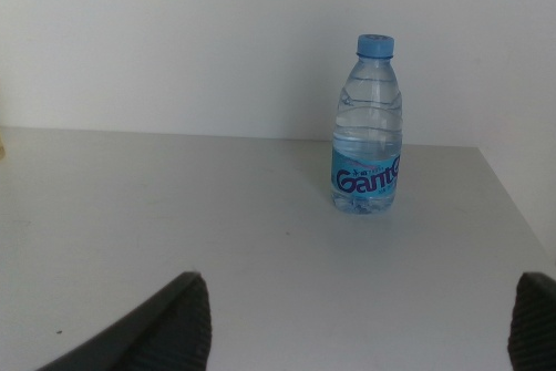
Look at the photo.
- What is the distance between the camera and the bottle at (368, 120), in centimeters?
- About 46.9 cm from the camera.
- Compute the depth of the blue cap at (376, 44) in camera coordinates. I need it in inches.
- Depth: 18.0 in.
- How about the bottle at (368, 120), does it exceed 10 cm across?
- No
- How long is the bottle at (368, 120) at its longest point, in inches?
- My estimate is 6.8 in.
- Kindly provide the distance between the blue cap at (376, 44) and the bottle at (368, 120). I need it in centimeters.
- They're about 6.9 cm apart.
